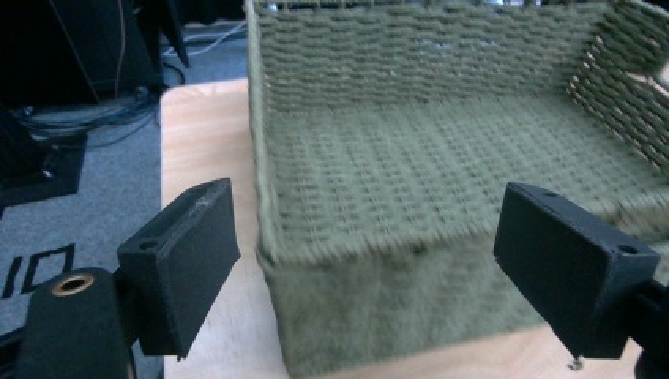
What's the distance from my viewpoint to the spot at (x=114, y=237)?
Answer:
94.6 cm
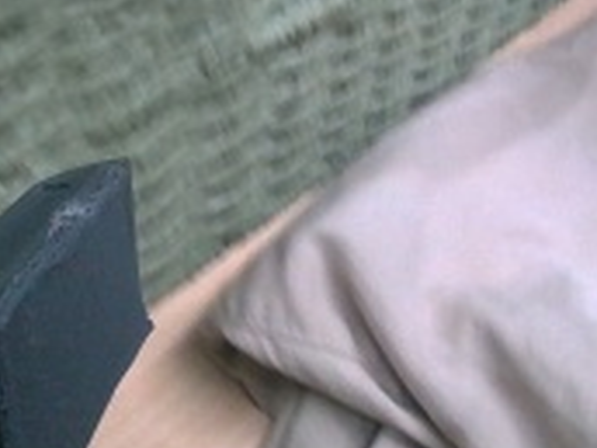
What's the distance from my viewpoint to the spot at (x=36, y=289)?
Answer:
7.3 cm
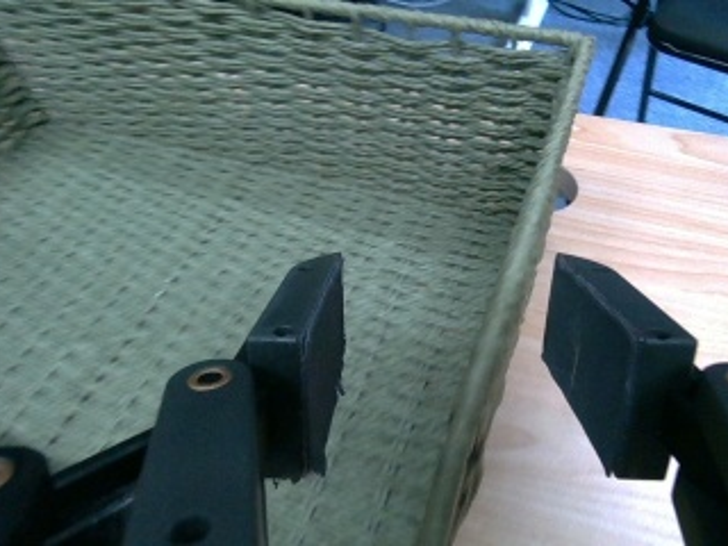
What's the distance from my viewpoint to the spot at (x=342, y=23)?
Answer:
24.2 cm
